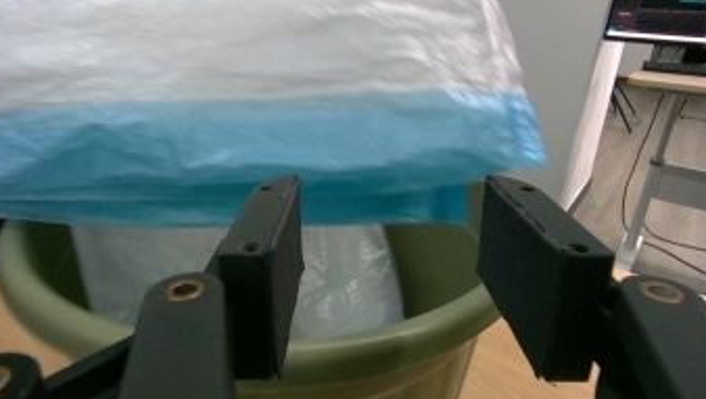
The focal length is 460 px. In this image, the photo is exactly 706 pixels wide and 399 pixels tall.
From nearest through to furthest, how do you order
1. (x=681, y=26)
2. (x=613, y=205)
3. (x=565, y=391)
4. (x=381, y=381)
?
(x=381, y=381) < (x=565, y=391) < (x=681, y=26) < (x=613, y=205)

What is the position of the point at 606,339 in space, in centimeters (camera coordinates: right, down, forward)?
(3.8, 2.1, 6.8)

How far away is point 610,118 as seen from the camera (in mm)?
3889

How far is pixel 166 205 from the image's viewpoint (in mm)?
165

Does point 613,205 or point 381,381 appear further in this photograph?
point 613,205

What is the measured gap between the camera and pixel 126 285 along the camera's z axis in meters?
0.185

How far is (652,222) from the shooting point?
6.857 feet

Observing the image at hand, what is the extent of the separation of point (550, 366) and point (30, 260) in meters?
0.169

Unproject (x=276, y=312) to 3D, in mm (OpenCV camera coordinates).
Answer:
(-12, 18, 74)

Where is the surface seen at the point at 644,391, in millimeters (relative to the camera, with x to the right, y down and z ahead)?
(35, 23, 55)

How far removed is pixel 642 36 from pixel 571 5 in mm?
261

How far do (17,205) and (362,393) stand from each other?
136mm

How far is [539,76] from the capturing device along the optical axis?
5.594 ft

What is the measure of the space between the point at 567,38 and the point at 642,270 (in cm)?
90.9

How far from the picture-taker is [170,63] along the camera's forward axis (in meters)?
0.168

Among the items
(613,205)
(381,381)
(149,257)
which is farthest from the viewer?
(613,205)

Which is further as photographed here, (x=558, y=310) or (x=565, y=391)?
(x=565, y=391)

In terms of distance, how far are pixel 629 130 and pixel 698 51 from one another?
224.3 centimetres

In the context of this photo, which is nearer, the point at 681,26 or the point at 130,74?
the point at 130,74

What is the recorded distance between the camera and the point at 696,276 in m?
1.691

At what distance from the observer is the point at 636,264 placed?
174.6 centimetres

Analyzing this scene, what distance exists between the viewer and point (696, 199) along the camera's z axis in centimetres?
162.2

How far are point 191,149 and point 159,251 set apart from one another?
5.5 centimetres
